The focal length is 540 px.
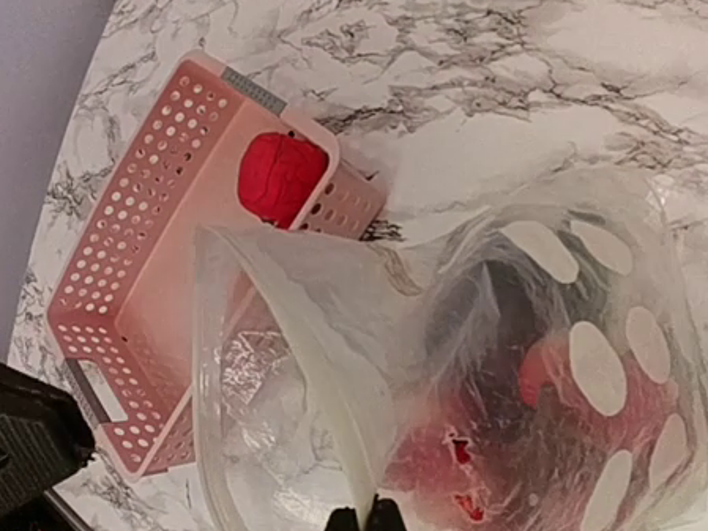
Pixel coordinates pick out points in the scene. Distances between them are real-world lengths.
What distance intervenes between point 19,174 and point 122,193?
386 millimetres

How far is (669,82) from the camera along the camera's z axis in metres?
0.301

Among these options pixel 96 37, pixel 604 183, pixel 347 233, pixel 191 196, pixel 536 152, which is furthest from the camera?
pixel 96 37

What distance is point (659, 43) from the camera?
0.307 meters

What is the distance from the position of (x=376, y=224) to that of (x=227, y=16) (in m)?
0.314

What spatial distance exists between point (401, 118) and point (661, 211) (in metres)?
0.200

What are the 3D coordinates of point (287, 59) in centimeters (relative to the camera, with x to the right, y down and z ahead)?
(-6.0, -18.9, 47.2)

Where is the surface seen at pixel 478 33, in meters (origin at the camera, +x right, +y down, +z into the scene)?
(0.094, -0.174, 0.378)

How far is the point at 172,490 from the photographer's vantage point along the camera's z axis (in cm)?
45.2

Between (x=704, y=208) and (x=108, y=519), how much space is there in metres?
0.599

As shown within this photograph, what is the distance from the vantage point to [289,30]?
479 mm

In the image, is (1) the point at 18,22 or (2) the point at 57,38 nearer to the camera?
(1) the point at 18,22

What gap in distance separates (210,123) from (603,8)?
34.6 cm

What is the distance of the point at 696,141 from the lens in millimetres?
288

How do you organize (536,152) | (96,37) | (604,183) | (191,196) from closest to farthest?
1. (604,183)
2. (536,152)
3. (191,196)
4. (96,37)

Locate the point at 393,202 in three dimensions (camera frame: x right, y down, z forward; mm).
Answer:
(28, -45, 389)

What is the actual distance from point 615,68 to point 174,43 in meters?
0.479

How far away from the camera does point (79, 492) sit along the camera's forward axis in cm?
52.7

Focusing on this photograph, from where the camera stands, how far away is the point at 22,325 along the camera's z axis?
647 mm

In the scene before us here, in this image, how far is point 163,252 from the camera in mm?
506

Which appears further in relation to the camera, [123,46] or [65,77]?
[65,77]

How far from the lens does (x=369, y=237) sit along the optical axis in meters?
0.393

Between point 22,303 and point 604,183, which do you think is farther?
point 22,303
